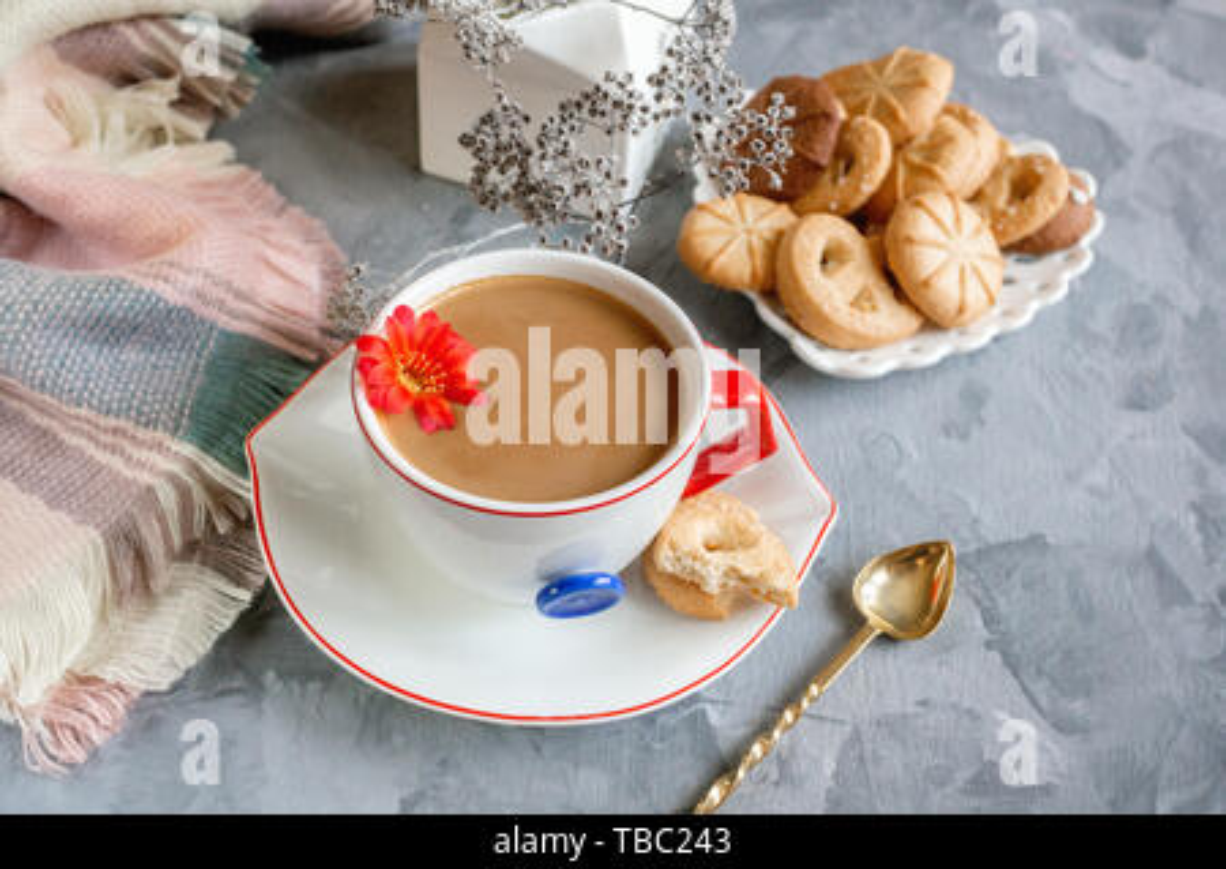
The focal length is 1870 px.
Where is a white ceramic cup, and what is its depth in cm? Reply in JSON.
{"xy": [543, 527], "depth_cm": 47.0}
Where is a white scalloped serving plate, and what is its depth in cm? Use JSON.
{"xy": [930, 339], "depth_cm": 58.9}
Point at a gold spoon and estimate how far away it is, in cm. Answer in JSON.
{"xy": [884, 611], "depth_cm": 53.3}
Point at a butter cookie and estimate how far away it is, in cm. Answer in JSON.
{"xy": [840, 287], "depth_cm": 58.1}
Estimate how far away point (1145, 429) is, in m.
0.591
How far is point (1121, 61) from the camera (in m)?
0.706
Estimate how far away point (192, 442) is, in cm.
54.1
